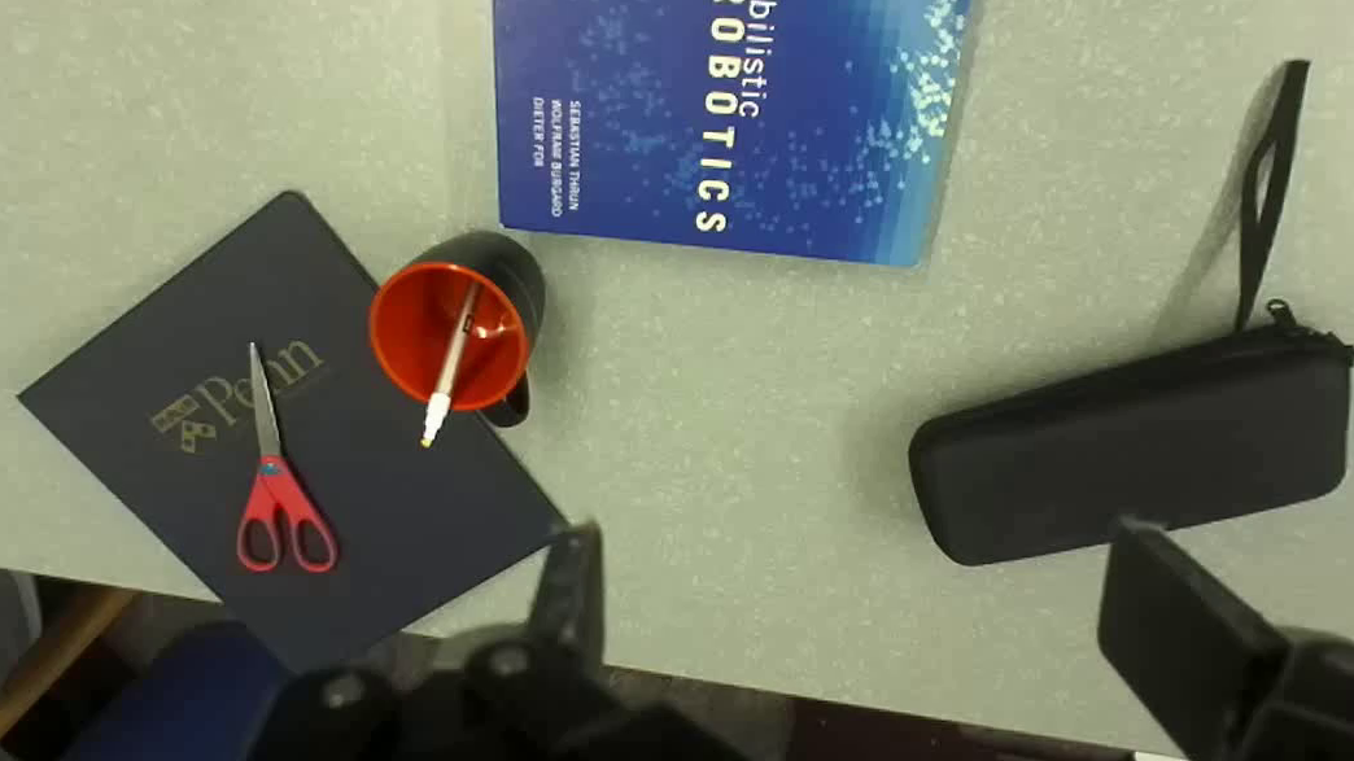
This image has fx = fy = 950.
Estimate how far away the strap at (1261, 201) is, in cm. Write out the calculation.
Real span ≈ 14.0 cm
Edge pixels: (1239, 329), (1287, 62)
Span in the image = √((1287 - 1239)² + (329 - 62)²) = 271 px
Distance from the camera = focal length × real span / span in the image = 950 × 14.0 / 271 = 49.1 cm
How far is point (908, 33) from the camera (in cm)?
46.6
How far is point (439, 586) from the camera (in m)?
0.703
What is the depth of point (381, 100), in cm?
54.9
